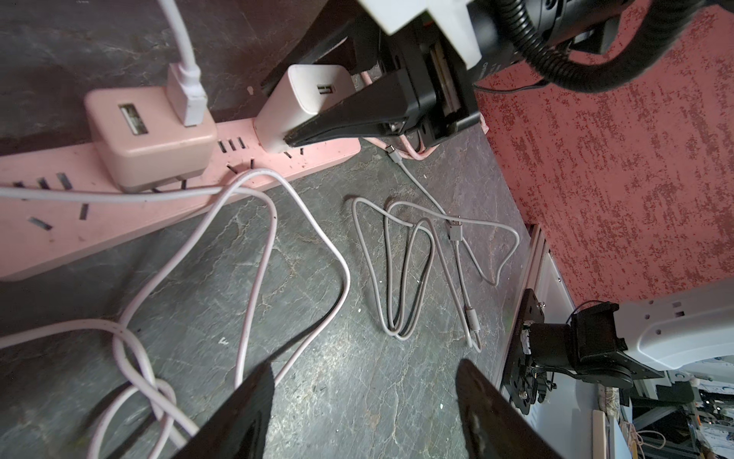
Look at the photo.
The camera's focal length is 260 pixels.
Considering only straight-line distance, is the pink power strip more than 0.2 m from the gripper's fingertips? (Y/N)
N

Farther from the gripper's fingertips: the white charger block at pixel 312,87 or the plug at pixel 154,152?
the white charger block

